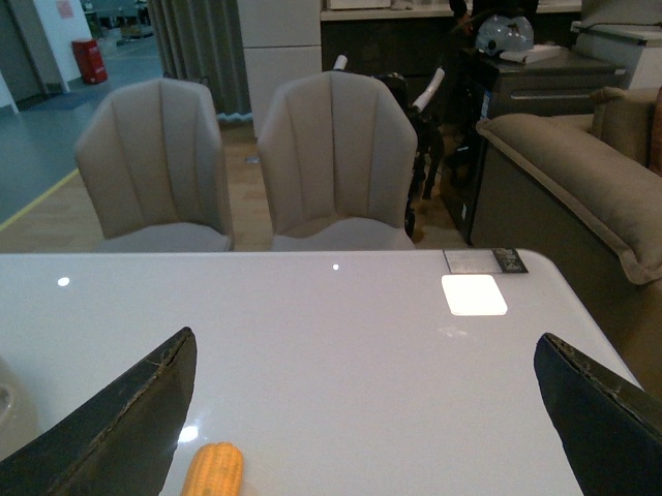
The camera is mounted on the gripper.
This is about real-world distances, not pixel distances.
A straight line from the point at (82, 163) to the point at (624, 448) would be 125 cm long.
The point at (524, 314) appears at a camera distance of 65 cm.
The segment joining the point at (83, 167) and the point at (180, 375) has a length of 119 cm.
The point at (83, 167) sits 107 cm from the camera.
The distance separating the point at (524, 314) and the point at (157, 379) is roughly 67 cm.
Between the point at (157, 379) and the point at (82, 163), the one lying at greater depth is the point at (82, 163).
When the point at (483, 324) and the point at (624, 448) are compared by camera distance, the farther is the point at (483, 324).
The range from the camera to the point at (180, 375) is 9 cm.
